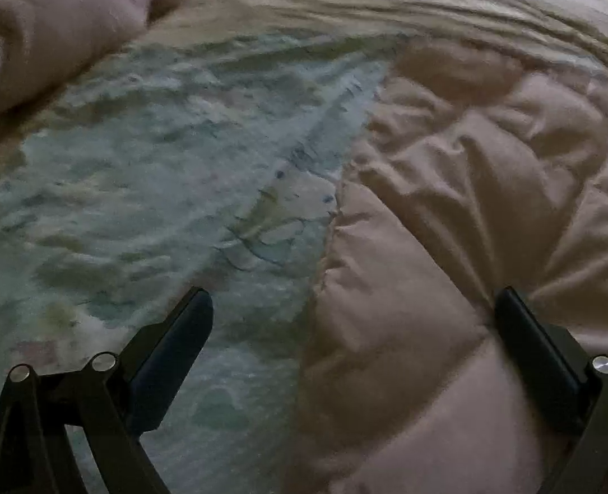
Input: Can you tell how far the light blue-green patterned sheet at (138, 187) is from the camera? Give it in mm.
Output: 251 mm
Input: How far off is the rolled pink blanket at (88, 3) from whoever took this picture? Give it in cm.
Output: 36.6 cm
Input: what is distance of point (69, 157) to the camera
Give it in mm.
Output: 295 mm
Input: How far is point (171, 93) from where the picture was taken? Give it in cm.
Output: 33.7 cm
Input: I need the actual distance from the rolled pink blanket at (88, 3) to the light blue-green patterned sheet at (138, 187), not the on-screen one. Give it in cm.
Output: 41.0 cm
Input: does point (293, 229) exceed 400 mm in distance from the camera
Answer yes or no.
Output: no
